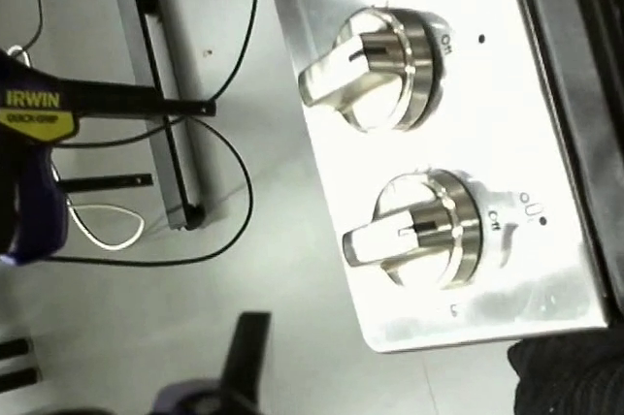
Input: Which half of a mirrored copy of this photo contains the gas range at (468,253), left or right?
Output: left
Input: To tow the gas range further from the centre of the photo, which side of it should the rope be tied to, right or left?
Output: right
